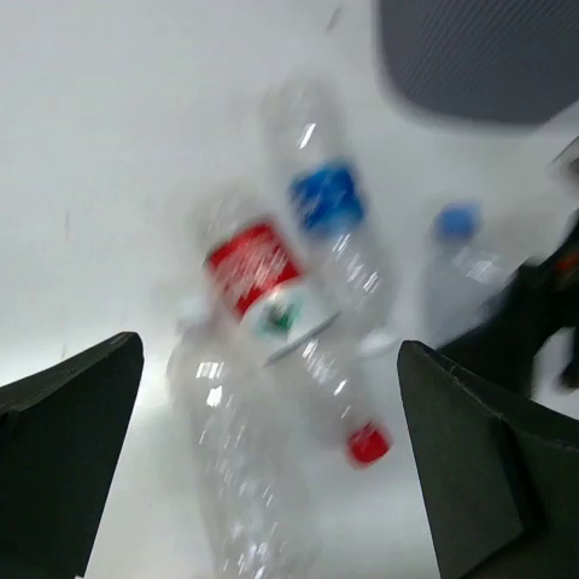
Seen from the wrist camera, the red label at (253, 262) is offset from the fingertips by 2 cm left.
In the pointing direction, the distance still to close between the jaws and the white-capped bottle at (288, 325) is 11 cm.
The approach-axis offset between the TCP and the red label at (253, 262) is 15 cm.
